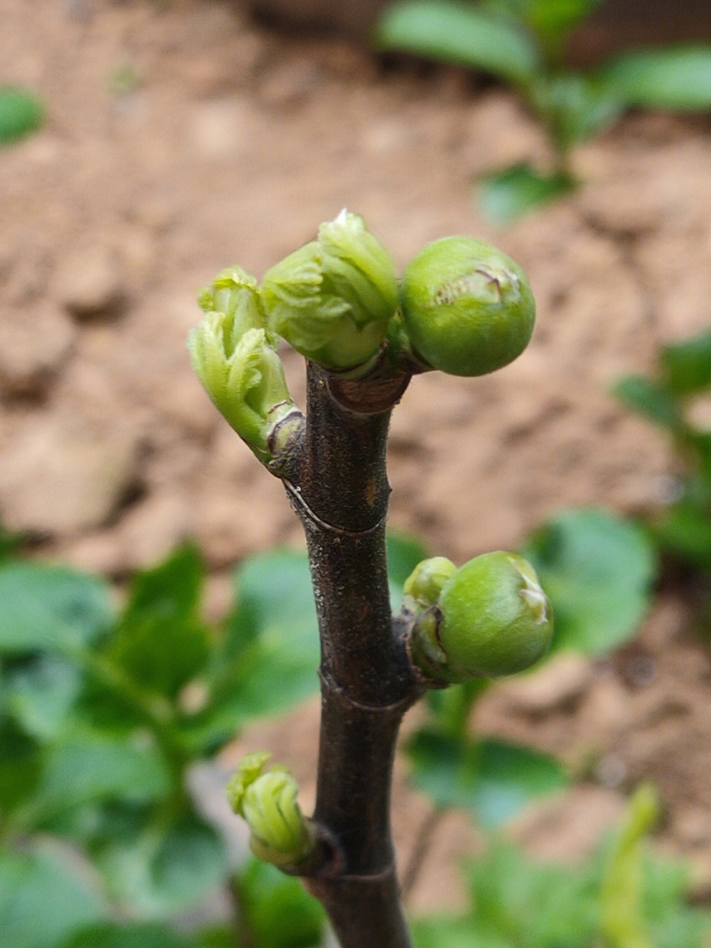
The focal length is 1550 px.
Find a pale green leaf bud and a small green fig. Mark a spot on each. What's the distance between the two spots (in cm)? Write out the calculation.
Pale green leaf bud: at (332, 294), depth ≈ 14.8 cm
Small green fig: at (484, 621), depth ≈ 17.4 cm
Gap in the image plane ≈ 3.8 cm
Depth gap = 17.4 - 14.8 = 2.6 cm
Distance = sqrt(gap in the image plane^2 + depth gap^2) = sqrt(3.8^2 + 2.6^2) = 4.6 cm
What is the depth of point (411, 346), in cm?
15.4
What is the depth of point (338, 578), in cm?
17.4
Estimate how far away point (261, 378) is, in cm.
17.1
